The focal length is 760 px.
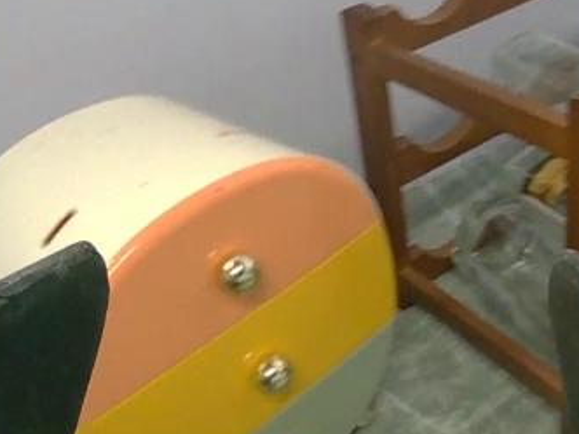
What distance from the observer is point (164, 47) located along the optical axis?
609mm

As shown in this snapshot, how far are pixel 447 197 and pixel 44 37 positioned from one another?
41.4 cm

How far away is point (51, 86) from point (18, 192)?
16.1 cm

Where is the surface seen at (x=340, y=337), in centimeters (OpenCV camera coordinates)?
(3.3, 7.5, 47.6)

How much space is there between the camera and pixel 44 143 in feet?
1.541

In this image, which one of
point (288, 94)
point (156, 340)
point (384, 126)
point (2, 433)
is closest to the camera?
point (2, 433)

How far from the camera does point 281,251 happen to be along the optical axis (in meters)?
0.421

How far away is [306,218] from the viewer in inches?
16.78

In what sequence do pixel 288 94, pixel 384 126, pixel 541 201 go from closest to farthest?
1. pixel 384 126
2. pixel 541 201
3. pixel 288 94

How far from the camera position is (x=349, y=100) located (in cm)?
71.4

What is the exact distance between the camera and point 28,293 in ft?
0.393

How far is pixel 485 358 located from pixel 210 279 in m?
0.285

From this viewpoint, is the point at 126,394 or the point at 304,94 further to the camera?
the point at 304,94

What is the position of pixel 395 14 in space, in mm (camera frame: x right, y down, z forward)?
(75, -142, 516)

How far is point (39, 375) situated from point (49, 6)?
48.6 cm

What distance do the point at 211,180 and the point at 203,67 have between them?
26.5cm

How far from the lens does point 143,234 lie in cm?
37.0

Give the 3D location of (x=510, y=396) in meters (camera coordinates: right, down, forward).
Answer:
(0.165, 0.133, 0.555)

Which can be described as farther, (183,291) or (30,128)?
(30,128)

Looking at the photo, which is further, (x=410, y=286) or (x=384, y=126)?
(x=410, y=286)

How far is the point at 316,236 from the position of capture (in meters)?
0.435

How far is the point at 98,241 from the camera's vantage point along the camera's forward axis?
0.379 m

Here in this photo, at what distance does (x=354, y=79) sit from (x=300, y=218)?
16.2 cm
